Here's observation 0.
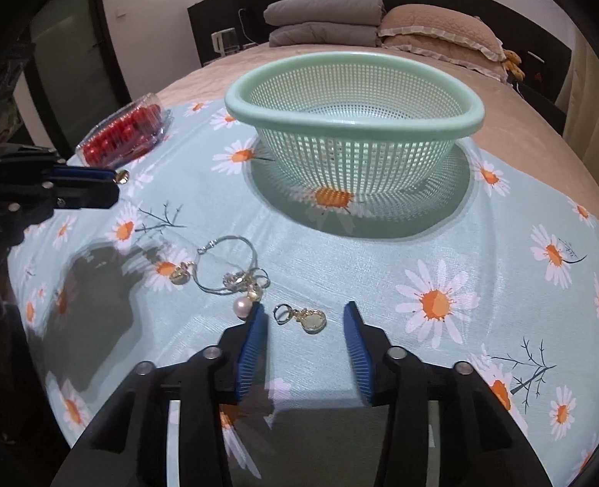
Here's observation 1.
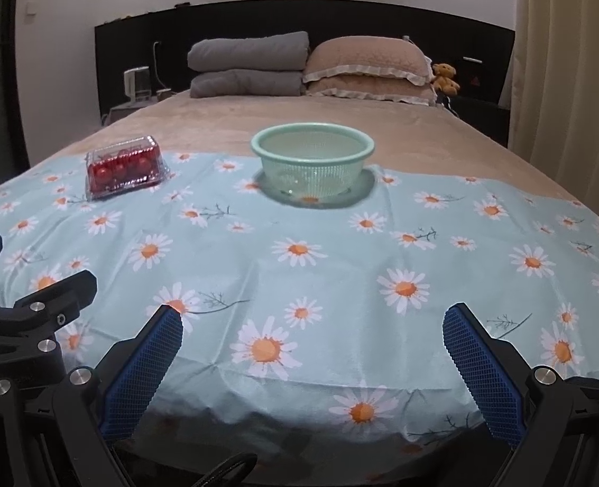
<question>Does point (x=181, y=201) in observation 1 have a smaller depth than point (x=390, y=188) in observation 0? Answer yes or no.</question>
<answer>No.</answer>
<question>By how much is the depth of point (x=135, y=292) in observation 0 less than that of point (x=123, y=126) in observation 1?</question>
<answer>861 mm.</answer>
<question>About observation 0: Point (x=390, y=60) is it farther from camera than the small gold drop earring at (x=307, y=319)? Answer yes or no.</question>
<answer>Yes.</answer>
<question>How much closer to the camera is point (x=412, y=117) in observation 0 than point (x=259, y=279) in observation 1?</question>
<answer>131 mm.</answer>
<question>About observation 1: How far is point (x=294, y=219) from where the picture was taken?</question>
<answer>About 458 mm.</answer>
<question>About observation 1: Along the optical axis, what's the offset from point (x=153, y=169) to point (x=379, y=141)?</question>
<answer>About 235 mm.</answer>
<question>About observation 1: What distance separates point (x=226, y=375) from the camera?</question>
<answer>About 262 mm.</answer>
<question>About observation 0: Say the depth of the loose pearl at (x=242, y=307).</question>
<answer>About 125 mm.</answer>
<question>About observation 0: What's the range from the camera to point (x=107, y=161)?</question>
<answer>About 259 mm.</answer>
